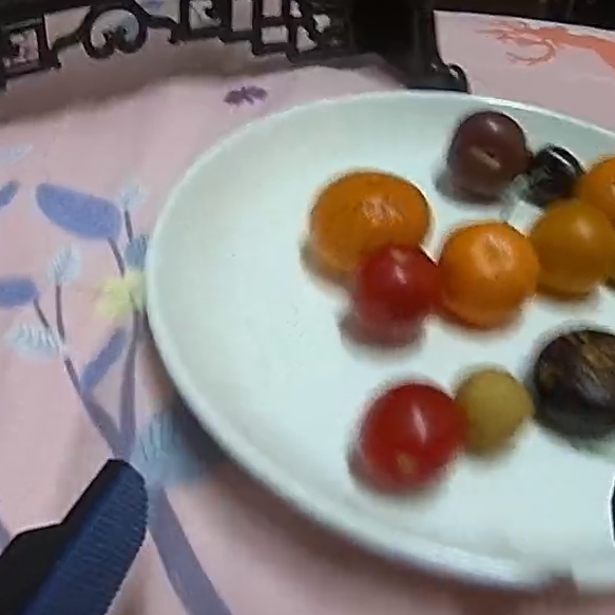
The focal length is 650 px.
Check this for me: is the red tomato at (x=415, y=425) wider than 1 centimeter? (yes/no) yes
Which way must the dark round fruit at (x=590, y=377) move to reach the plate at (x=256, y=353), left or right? left
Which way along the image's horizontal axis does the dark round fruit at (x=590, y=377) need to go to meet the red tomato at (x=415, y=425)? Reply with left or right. left
